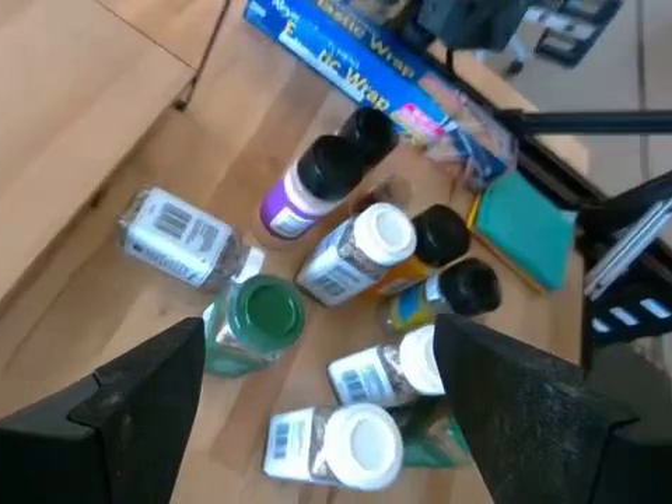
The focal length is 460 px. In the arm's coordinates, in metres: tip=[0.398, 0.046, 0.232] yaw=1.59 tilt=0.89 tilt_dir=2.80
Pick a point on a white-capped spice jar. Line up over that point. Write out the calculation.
White-capped spice jar: at (384, 375)
Where the gripper would land: (156, 424)
Offset right in the picture ~ 0.143 m
Offset up in the picture ~ 0.033 m
Picture right, in the arm's axes = (cos(yaw), sin(yaw)) = (cos(1.59), sin(1.59)) = (-0.019, 1.000)
Picture up, in the arm's axes = (-sin(yaw), cos(yaw)) = (-1.000, -0.019)
Move = offset right * picture right + offset up * picture up = 0.143 * (-0.019, 1.000) + 0.033 * (-1.000, -0.019) = (-0.036, 0.142) m
Goal = tip + move = (0.398, 0.046) + (-0.036, 0.142) = (0.362, 0.188) m
Length of the move = sqrt((-0.036)**2 + 0.142**2) = 0.146 m
Lined up to begin with (within 0.02 m)? 0.146 >= 0.02, so no
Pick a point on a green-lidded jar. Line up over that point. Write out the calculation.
Green-lidded jar: at (252, 315)
Where the gripper would land: (156, 424)
Offset right in the picture ~ 0.035 m
Offset up in the picture ~ 0.052 m
Picture right, in the arm's axes = (cos(yaw), sin(yaw)) = (cos(1.59), sin(1.59)) = (-0.019, 1.000)
Picture up, in the arm's axes = (-sin(yaw), cos(yaw)) = (-1.000, -0.019)
Move = offset right * picture right + offset up * picture up = 0.035 * (-0.019, 1.000) + 0.052 * (-1.000, -0.019) = (-0.053, 0.034) m
Goal = tip + move = (0.398, 0.046) + (-0.053, 0.034) = (0.345, 0.080) m
Length of the move = sqrt((-0.053)**2 + 0.034**2) = 0.063 m
Lined up to begin with (within 0.02 m)? 0.063 >= 0.02, so no
